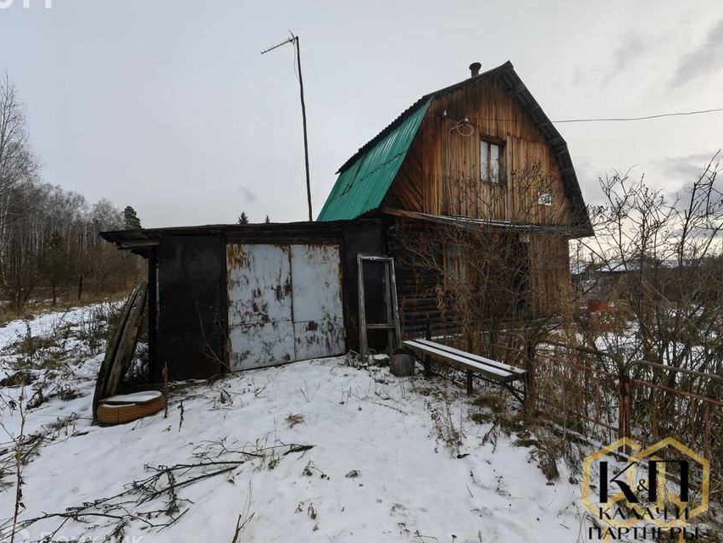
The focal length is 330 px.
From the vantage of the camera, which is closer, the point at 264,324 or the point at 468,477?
the point at 468,477

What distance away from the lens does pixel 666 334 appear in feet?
10.7

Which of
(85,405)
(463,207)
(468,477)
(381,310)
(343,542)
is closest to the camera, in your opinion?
(343,542)

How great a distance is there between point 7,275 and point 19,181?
307 inches

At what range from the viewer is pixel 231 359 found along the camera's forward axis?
6.15 metres

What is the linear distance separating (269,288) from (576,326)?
5223 millimetres

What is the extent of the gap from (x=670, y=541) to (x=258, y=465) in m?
3.14

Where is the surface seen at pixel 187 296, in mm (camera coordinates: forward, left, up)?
(5881, 3015, -434)

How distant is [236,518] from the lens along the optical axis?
2459 millimetres

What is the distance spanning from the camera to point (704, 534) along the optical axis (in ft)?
6.81

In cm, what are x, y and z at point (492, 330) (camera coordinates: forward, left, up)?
(532, -218, -97)

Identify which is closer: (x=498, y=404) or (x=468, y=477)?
(x=468, y=477)

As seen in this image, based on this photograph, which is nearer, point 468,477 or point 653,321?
point 468,477

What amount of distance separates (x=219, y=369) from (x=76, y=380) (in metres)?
2.35

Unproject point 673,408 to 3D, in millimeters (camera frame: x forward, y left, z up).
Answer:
(3143, -3122, -1366)

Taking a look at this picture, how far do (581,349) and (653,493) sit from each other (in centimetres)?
141

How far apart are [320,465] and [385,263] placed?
16.0 ft

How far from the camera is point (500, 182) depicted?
348 inches

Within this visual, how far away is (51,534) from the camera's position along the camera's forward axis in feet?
7.98

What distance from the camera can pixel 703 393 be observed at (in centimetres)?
309

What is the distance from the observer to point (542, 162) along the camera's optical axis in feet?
32.5

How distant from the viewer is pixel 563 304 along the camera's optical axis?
4322 millimetres

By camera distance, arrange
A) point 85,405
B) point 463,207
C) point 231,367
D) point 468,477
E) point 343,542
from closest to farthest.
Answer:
point 343,542 → point 468,477 → point 85,405 → point 231,367 → point 463,207
